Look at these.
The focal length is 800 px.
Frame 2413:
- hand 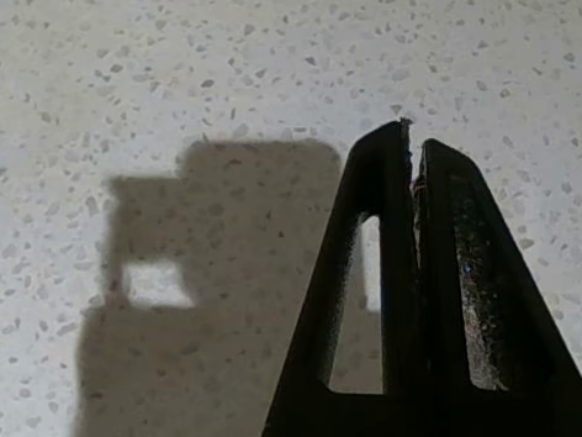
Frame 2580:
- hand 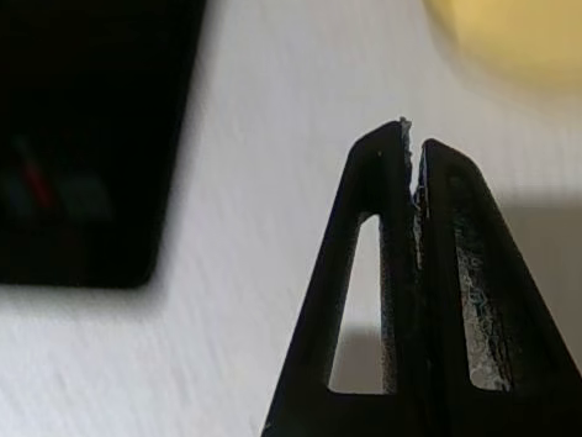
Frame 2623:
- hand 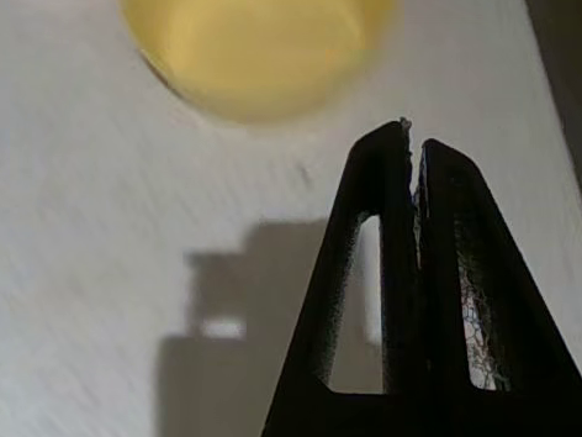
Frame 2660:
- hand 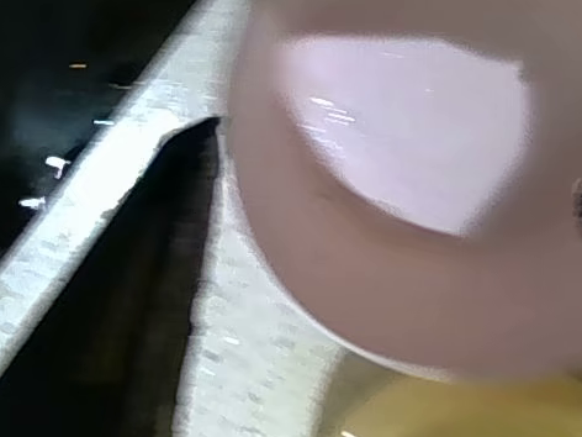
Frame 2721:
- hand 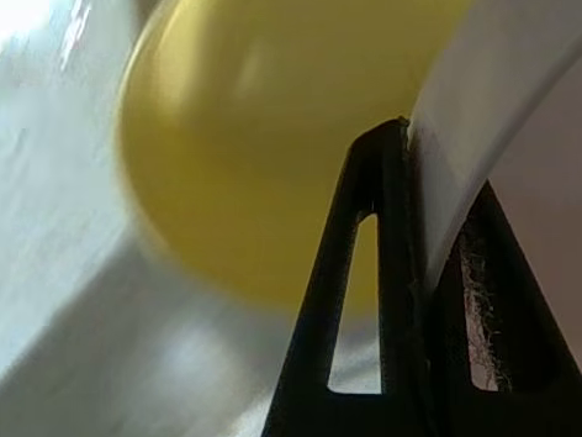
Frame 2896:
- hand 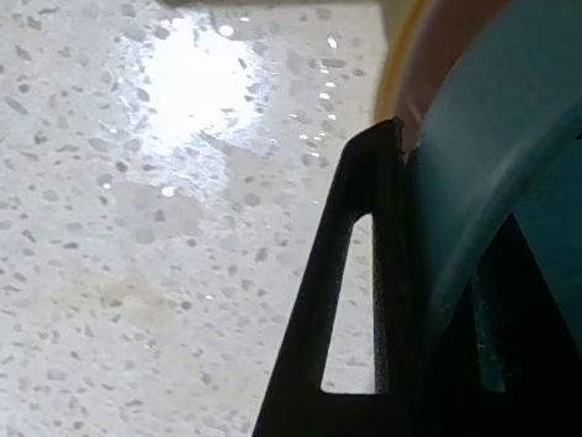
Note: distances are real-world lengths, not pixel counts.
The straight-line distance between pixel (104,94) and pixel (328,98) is 53 mm.
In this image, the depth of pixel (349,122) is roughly 196 mm.
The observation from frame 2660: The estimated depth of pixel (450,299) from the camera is 225 mm.
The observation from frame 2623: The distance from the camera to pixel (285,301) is 331 mm.
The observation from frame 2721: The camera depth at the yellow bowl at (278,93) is 250 mm.
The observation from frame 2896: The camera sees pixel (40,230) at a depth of 208 mm.
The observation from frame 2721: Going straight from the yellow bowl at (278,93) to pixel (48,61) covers 68 mm.
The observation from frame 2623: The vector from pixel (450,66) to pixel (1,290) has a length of 223 mm.
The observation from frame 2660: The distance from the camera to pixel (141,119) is 216 mm.
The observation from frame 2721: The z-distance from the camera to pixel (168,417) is 326 mm.
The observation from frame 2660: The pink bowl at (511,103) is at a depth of 216 mm.
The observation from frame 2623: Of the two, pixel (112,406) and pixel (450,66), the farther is pixel (450,66).
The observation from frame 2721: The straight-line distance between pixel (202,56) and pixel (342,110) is 49 mm.
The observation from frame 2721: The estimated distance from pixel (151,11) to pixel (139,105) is 28 mm.
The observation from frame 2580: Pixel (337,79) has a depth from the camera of 323 mm.
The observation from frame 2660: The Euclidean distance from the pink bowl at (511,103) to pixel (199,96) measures 85 mm.
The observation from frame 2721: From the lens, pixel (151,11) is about 228 mm away.
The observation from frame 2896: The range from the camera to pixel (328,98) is 193 mm.
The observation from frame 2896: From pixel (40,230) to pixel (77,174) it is 19 mm.
